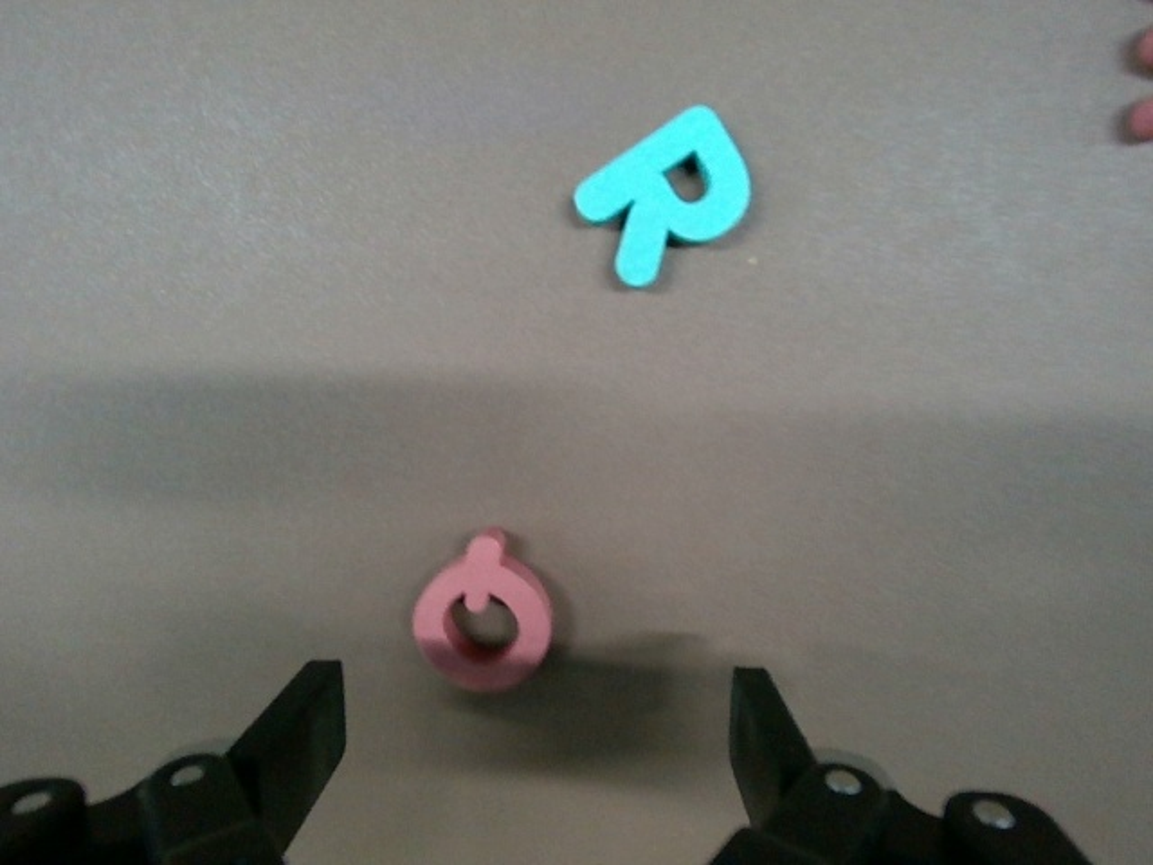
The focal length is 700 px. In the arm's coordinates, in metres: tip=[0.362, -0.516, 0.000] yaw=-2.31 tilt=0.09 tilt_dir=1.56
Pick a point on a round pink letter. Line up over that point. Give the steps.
Round pink letter: at (481, 619)
Going straight down, the gripper lands at: (543, 683)
Gap right in the image: about -0.015 m
Gap up in the image: about 0.018 m
Image right, in the arm's axes = (cos(yaw), sin(yaw)) = (cos(-2.31), sin(-2.31)) = (-0.674, -0.739)
Image up, in the arm's axes = (-sin(yaw), cos(yaw)) = (0.739, -0.674)
Move = gap right * image right + gap up * image up = -0.015 * (-0.674, -0.739) + 0.018 * (0.739, -0.674) = (0.023, -0.001) m
Target = tip + move = (0.362, -0.516) + (0.023, -0.001) = (0.385, -0.517) m
Distance to move = sqrt(0.023^2 + (-0.001)^2) = 0.023 m
Lined up before the move (within 0.02 m)? 0.023 >= 0.02, so no
